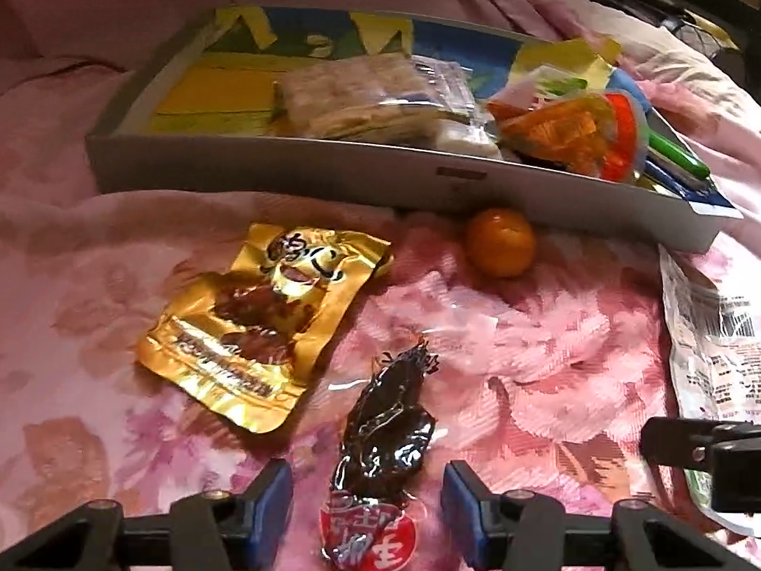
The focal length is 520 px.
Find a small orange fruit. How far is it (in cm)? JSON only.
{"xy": [497, 236], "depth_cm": 23.3}
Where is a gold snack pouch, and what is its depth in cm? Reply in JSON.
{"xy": [241, 338], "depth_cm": 19.5}
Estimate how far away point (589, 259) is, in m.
0.259
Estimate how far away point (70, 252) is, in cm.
21.0
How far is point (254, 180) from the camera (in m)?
0.238
